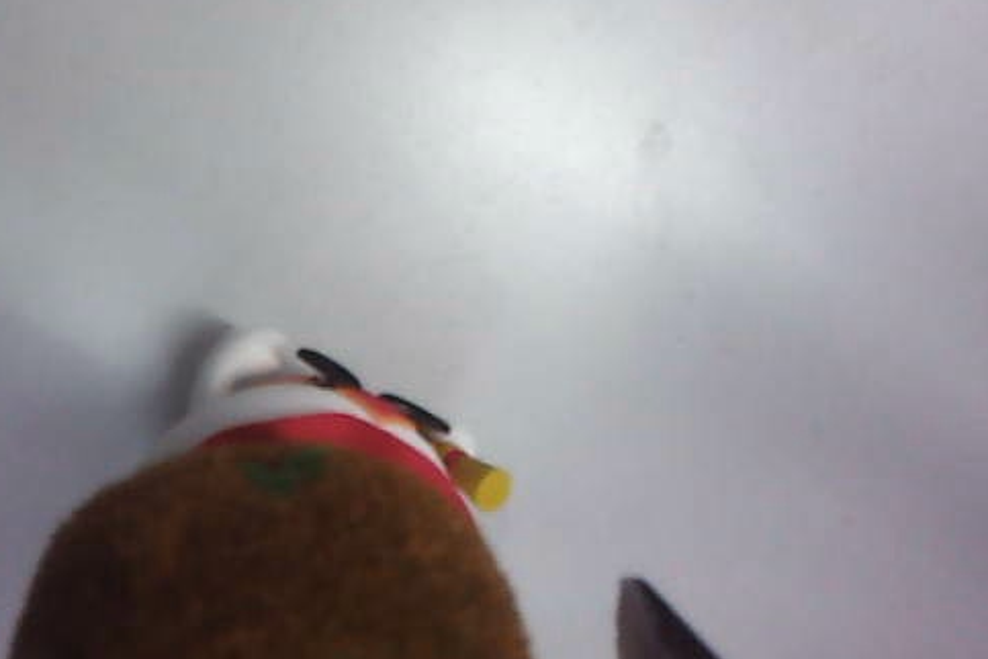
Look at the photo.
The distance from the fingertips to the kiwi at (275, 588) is 2 cm.
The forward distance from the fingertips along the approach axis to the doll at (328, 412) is 4 cm.
